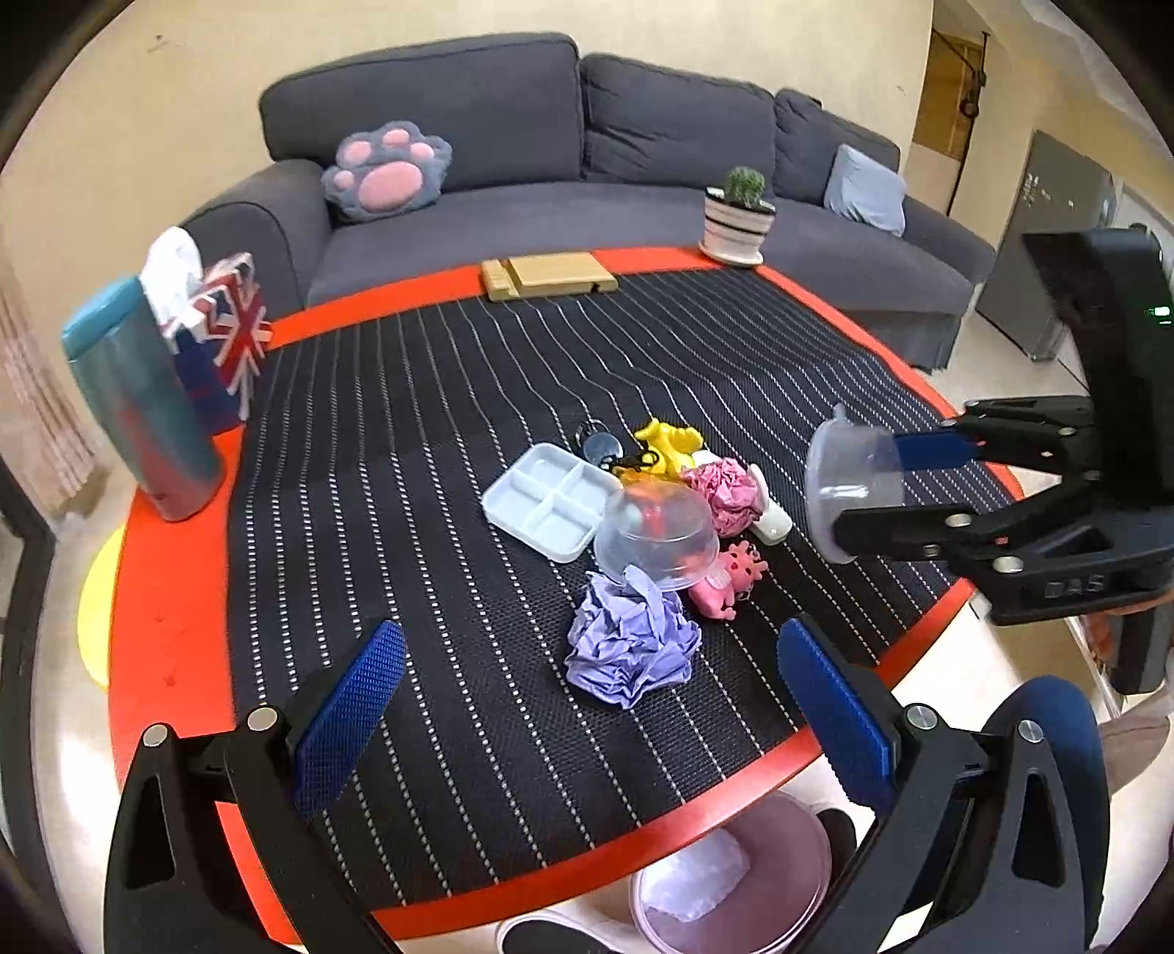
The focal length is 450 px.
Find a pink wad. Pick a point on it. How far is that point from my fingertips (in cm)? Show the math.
Where the fingertips would meet: pixel (590, 615), depth: about 13.1 cm
Pink wad: pixel (723, 481), depth: about 21.6 cm
Forward = object depth - fingertip depth = 21.6 - 13.1 = 8.5 cm
Right of the fingertips: about 6.5 cm
Down from the fingertips: about -4.3 cm
Total distance = sqrt(forward^2 + right^2 + down^2) = sqrt(8.5^2 + 6.5^2 + (-4.3)^2) = 11.5 cm
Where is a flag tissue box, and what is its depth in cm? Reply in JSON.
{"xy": [218, 339], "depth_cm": 22.7}
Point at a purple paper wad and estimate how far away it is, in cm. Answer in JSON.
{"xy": [633, 641], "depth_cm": 16.7}
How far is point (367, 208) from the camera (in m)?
0.702
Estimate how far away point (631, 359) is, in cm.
33.8
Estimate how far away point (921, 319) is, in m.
1.127
